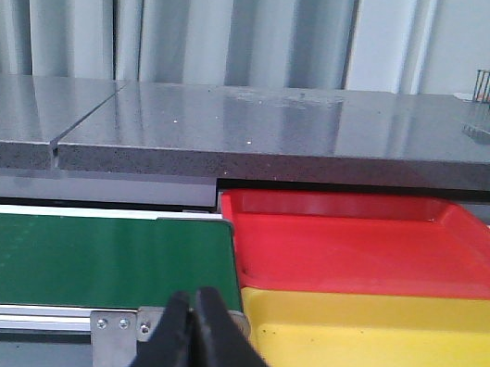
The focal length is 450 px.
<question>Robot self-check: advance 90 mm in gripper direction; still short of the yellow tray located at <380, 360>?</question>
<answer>yes</answer>
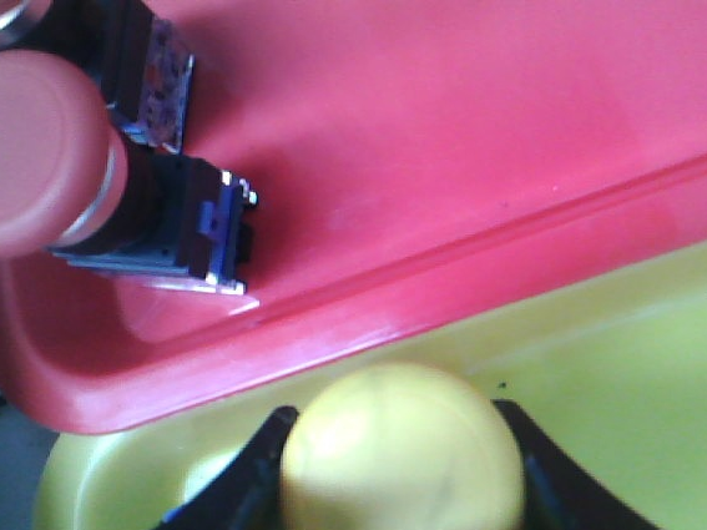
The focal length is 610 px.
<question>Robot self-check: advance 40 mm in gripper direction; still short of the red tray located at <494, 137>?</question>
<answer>yes</answer>
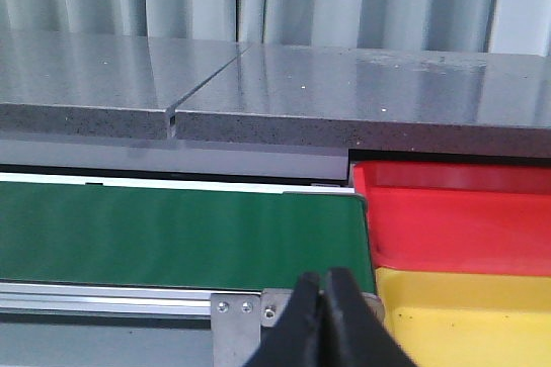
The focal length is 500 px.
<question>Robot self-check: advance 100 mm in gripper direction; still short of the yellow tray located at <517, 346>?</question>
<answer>yes</answer>
